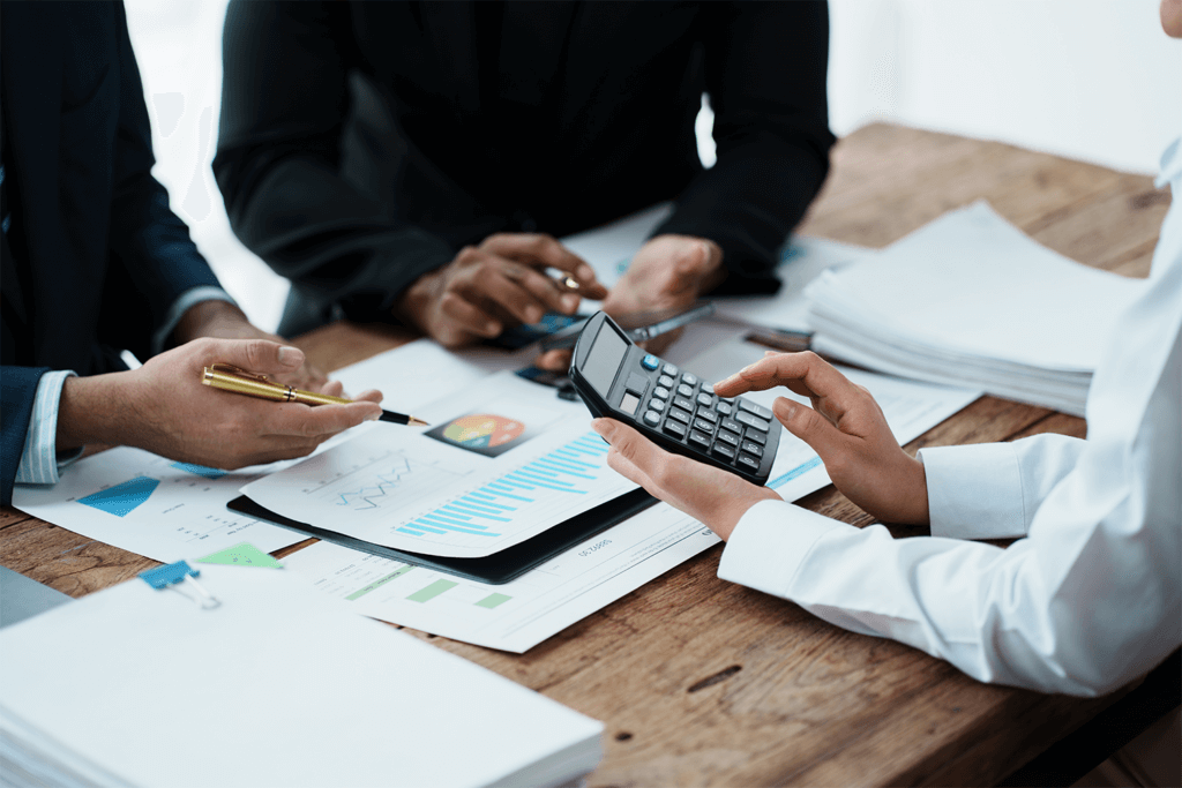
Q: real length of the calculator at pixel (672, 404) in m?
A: Roughly 0.144 m.
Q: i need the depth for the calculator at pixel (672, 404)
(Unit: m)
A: Roughly 0.912 m.
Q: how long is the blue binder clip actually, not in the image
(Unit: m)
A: Roughly 0.045 m.
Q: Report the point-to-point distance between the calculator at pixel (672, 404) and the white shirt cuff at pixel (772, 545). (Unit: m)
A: Roughly 0.139 m.
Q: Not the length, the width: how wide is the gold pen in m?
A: Roughly 0.010 m.
